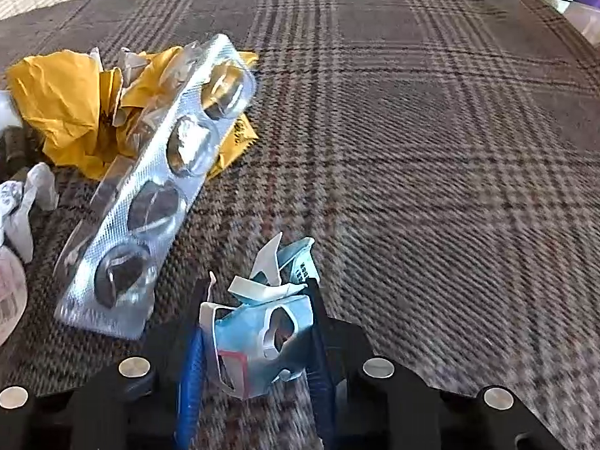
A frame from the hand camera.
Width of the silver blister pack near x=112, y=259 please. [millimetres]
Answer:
31
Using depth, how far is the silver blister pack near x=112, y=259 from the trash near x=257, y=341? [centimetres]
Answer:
5.5
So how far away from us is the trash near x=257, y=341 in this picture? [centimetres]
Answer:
9.9
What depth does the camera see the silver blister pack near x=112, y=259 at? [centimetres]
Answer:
12.3
